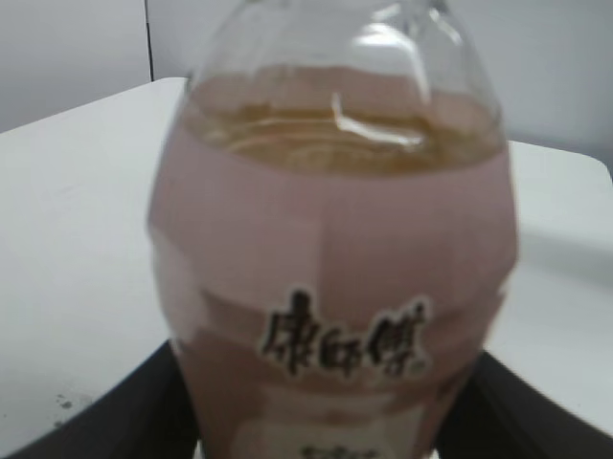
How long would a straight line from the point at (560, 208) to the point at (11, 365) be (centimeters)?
Around 44.5 cm
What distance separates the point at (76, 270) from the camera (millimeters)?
Around 328 mm
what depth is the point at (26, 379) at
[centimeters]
Around 24.9 cm
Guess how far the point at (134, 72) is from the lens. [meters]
Around 0.694 m
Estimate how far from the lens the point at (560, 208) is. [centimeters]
Around 44.1 cm
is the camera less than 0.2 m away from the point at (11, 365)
Nope
